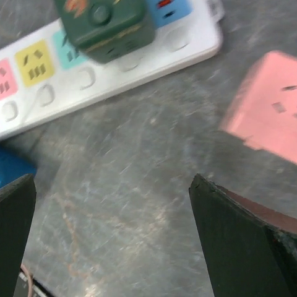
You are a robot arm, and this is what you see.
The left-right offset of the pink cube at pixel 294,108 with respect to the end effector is 0.117m right.
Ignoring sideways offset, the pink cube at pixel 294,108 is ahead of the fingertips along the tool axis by 0.047m.
